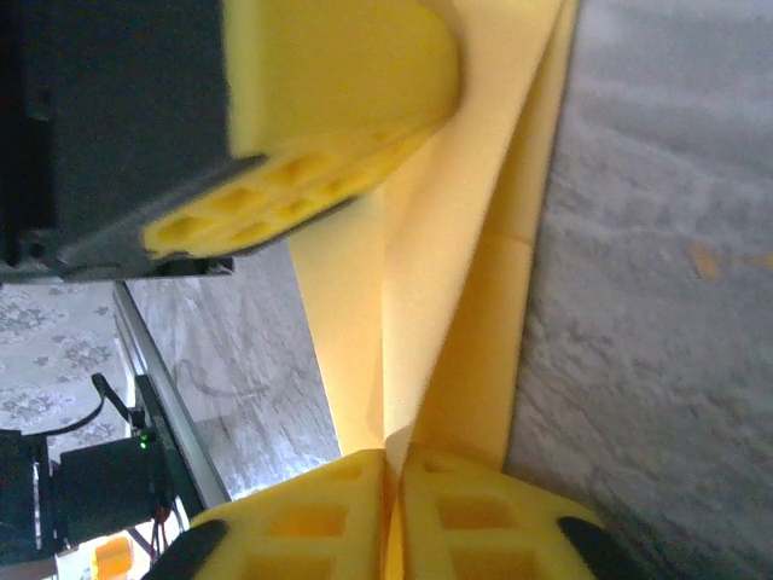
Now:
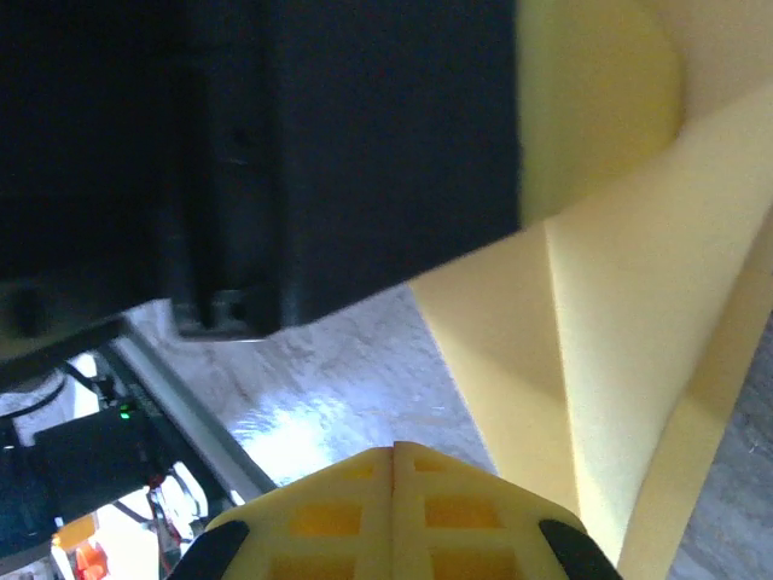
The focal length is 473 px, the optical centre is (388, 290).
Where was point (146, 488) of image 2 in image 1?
[152, 522]
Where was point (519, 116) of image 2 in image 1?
moved
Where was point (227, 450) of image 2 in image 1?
[215, 486]
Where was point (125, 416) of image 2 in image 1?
[143, 445]
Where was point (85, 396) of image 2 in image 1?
[122, 427]
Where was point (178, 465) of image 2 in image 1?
[177, 500]
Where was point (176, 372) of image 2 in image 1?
[185, 405]
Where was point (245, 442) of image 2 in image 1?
[226, 477]
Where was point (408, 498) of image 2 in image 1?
on the gripper
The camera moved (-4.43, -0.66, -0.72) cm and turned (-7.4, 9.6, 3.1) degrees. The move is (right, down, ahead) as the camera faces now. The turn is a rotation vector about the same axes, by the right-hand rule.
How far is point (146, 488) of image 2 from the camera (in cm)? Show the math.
Same point in image 1: (152, 522)
Lens distortion: small
Without the rotation = (152, 522) rotated by (7.4, -9.6, -3.1) degrees = (73, 484)
Shift in x = 73 − 146 = -73 px
Pixels from centre = 73 − 388 = -315 px
Depth = (focal length × move right − pixels from centre × move ahead) ÷ shift = (473 × (-4.43) − (-315) × (-0.72)) ÷ (-73) = (-2095.39 − 226.8) ÷ (-73) = -2322.19 ÷ (-73) = 31.8 cm
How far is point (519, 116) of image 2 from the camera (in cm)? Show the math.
Same point in image 1: it moved, so can't triangulate
Depth by eye ≈ 5.7 cm
